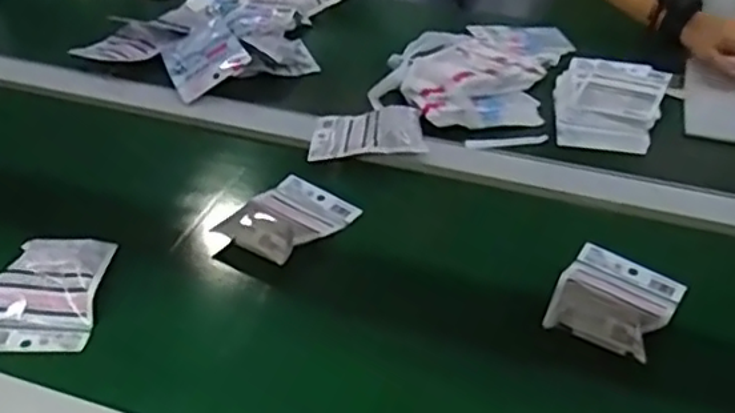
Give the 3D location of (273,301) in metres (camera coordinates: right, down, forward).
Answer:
(-0.101, 0.102, 0.806)

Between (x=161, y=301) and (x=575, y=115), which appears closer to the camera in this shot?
(x=161, y=301)

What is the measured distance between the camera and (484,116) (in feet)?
2.923

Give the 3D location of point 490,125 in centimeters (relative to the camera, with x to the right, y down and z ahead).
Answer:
(14.5, -9.5, 88.6)

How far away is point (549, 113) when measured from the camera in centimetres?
91.5

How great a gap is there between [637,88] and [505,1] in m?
0.611

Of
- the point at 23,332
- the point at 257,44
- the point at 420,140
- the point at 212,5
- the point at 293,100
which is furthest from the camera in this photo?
the point at 293,100

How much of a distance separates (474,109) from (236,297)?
35.4 centimetres

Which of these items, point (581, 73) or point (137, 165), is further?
point (137, 165)

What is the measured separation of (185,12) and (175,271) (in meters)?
0.488

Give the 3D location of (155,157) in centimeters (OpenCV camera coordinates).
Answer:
(-31.6, -7.2, 111.7)

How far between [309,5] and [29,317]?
2.120ft

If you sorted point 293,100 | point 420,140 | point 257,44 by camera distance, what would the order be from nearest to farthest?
1. point 420,140
2. point 257,44
3. point 293,100

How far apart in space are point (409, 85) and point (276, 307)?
32.4cm

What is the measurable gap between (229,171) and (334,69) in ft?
1.321

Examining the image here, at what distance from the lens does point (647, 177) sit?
0.844 metres

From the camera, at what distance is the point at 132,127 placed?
1.089m

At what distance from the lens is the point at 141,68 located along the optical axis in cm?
99.3

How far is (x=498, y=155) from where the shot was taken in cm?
86.8

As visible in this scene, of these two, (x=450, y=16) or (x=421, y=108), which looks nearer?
(x=421, y=108)

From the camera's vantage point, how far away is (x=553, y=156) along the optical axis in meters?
0.874

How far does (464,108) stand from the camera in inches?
34.99

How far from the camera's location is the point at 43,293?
0.665 meters
